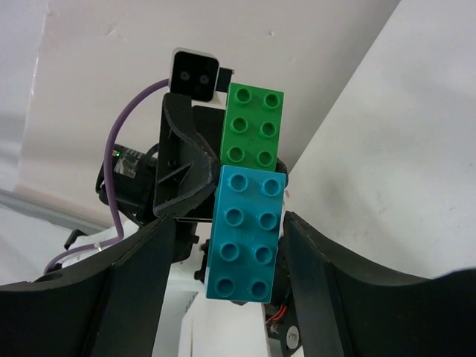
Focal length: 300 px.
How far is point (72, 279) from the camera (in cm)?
7.0
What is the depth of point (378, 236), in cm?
34.6
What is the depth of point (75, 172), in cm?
71.0
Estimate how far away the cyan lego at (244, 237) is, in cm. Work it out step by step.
Actual size ≈ 6.3 cm
Edges: (236, 299), (253, 169)
Size in pixels = √((253 − 236)² + (299 − 169)²) = 131 px
Distance = focal length × actual size ÷ size in pixels = 300 × 6.3 ÷ 131 = 14.4 cm
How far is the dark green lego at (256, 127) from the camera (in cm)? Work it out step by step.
Actual size ≈ 2.8 cm
Edges: (224, 123), (279, 130)
Size in pixels = √((279 − 224)² + (130 − 123)²) = 55 px
Distance = focal length × actual size ÷ size in pixels = 300 × 2.8 ÷ 55 = 15.3 cm
